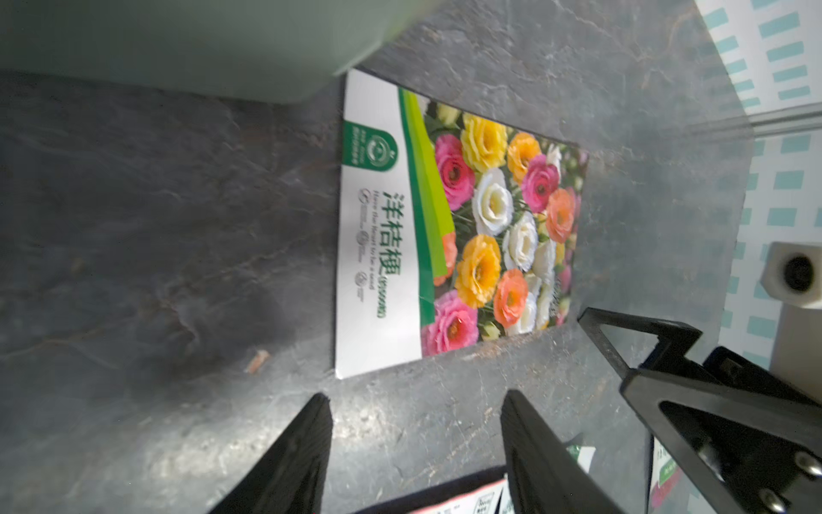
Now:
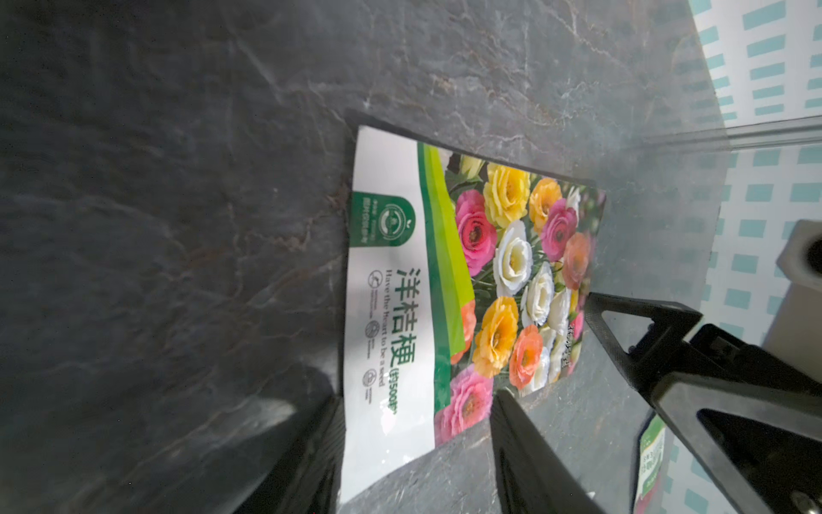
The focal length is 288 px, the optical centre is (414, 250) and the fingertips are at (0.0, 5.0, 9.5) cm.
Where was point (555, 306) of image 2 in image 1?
[540, 256]
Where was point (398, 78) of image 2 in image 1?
[392, 27]
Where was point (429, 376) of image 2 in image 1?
[414, 291]
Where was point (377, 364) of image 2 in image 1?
[367, 269]
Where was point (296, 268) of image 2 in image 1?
[315, 160]
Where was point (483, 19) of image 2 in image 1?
out of view
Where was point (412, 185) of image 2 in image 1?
[394, 123]
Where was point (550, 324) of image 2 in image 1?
[535, 271]
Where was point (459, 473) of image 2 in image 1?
[451, 379]
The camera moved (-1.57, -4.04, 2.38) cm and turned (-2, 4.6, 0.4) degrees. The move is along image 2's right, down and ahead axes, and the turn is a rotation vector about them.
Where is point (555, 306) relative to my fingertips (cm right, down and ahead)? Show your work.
Same point in image 1: (540, 256)
Lens distortion: small
With the camera's turn undone = (540, 256) rotated by (2, -4.6, -0.4) degrees = (513, 245)
Shift in y = 245 − 306 = -61 px
Pixels from centre = 245 − 250 = -5 px
Depth = (focal length × move down − pixels from centre × move ahead) ÷ shift = (288 × (-4.04) − (-5) × 2.38) ÷ (-61) = (-1163.52 − (-11.9)) ÷ (-61) = -1151.62 ÷ (-61) = 18.9 cm
Right of the camera ≈ 9.3 cm
Down from the camera ≈ 3.5 cm
From the fingertips = (right, down, depth) − fingertips = (9.3, 3.5, 18.9) − (0.0, 5.0, 9.5) = (9.3, -1.5, 9.4) cm
Between the fingers? no
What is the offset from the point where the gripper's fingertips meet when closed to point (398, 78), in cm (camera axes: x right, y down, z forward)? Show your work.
Same point in image 1: (392, 27)
Lens distortion: small, but non-square pixels can throw off triangulation
Estimated depth ≈ 9.5 cm
Right of the camera ≈ -0.5 cm
Down from the camera ≈ -5.3 cm
From the fingertips = (right, down, depth) − fingertips = (-0.5, -5.3, 9.5) − (0.0, 5.0, 9.5) = (-0.5, -10.3, 0.0) cm
Between the fingers? no
